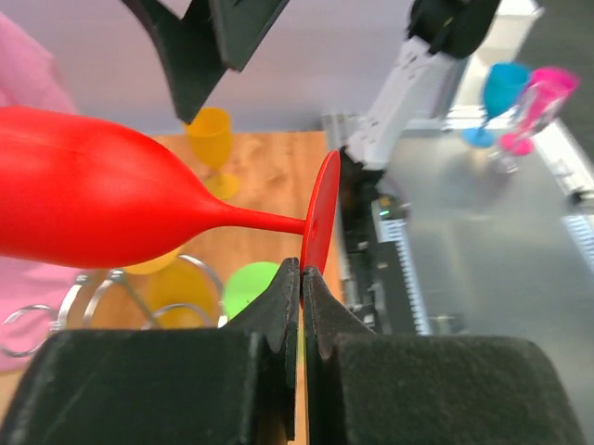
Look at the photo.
Which is nearer in depth, the point at (3,180) or the point at (407,202)? Reply in plain English.

Should be the point at (3,180).

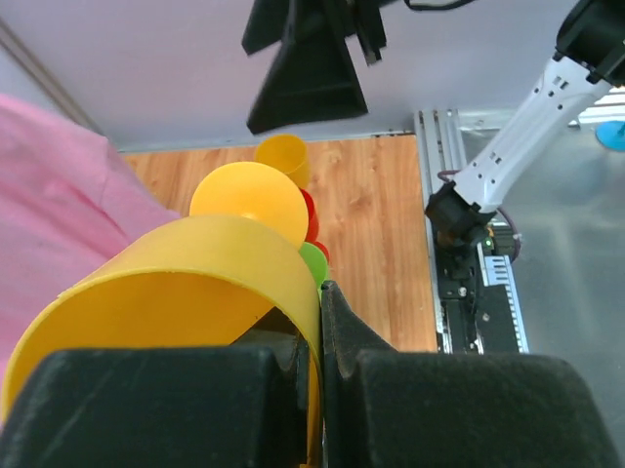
Which is nearer in depth, the point at (97,39) or the point at (202,164)? Reply in plain English.

Should be the point at (97,39).

